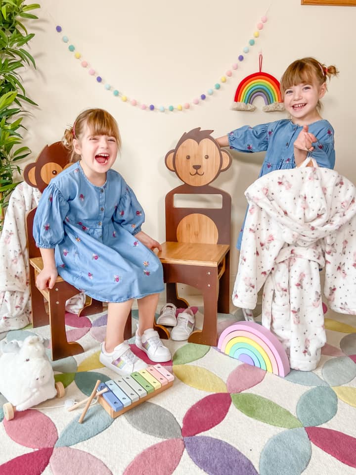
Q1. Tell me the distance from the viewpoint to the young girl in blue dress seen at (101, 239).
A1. Approximately 182.2 cm

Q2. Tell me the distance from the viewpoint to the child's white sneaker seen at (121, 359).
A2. Approximately 167.4 cm

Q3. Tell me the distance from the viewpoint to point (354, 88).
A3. Approximately 208.8 cm

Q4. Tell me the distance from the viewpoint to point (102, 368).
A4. Approximately 169.0 cm

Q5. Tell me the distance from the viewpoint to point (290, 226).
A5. Approximately 162.5 cm

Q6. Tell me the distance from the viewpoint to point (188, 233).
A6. Approximately 213.9 cm

